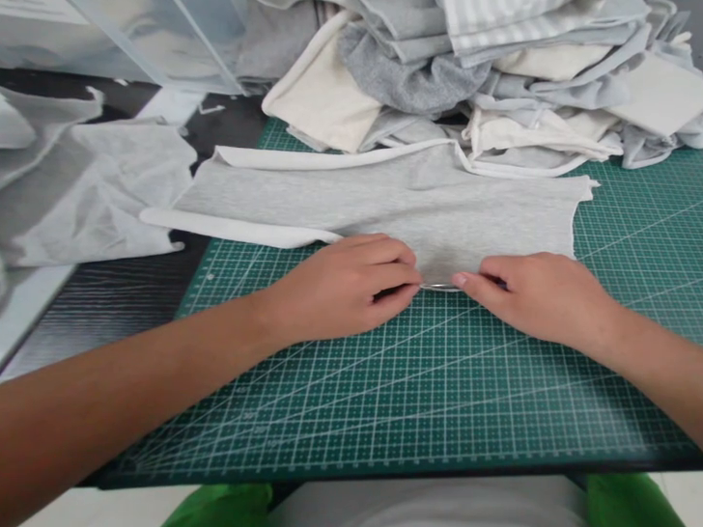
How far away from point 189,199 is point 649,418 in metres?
0.480

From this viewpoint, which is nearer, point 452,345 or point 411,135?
point 452,345

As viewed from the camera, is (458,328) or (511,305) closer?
(511,305)

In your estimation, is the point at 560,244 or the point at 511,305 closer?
the point at 511,305

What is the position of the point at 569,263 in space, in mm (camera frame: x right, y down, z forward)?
(163, 4, 192)

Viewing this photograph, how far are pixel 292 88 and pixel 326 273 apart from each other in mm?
285

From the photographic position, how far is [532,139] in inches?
10.69

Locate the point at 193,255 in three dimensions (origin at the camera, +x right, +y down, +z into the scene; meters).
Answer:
(-0.130, -0.013, 0.321)

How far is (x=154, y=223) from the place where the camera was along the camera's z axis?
0.324m

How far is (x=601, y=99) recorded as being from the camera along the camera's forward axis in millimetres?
241

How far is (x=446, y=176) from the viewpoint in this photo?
29.8 cm

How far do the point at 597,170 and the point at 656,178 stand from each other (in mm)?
82

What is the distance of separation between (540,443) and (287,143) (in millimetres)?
441

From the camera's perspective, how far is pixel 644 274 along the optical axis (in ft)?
0.764

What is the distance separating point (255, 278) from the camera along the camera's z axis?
0.993ft

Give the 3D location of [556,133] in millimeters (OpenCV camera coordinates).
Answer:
(219, -191, 258)

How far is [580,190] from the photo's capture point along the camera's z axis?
244 mm

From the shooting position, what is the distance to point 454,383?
9.42 inches

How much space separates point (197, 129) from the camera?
380 millimetres

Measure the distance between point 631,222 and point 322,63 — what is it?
405 mm

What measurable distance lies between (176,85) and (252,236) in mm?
302
